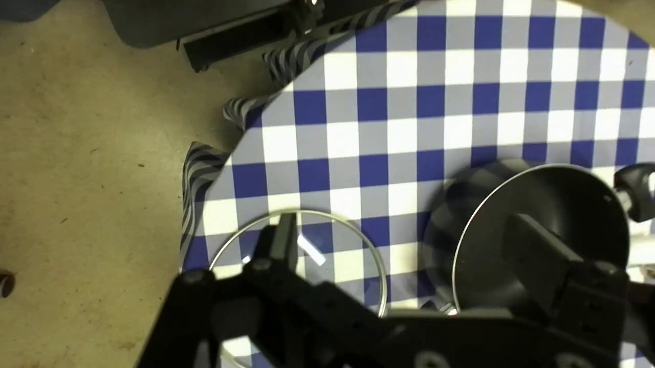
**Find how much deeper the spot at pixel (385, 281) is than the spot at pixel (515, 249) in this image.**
Roughly 14.6 in.

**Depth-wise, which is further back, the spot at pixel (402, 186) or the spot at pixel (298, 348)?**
The more distant is the spot at pixel (402, 186).

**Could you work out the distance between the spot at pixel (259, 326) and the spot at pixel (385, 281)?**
About 16.8 in apart.

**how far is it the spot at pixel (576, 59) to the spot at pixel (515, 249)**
Roughly 20.0 in.

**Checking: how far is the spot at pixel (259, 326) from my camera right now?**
The spot at pixel (259, 326) sits about 4.6 in away.

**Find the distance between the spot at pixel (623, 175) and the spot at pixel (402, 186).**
Estimated: 11.2 in.

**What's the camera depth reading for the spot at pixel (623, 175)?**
It's about 19.3 in away.

